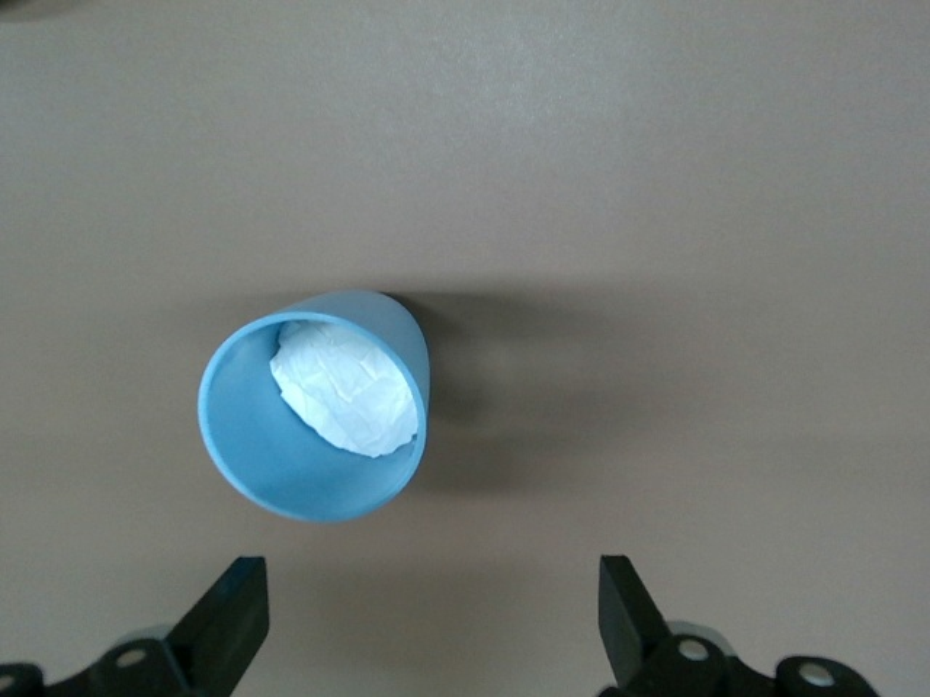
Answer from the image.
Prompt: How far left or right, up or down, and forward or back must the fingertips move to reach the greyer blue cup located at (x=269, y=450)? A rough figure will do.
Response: 70 millimetres to the left / 18 millimetres up / 64 millimetres forward.

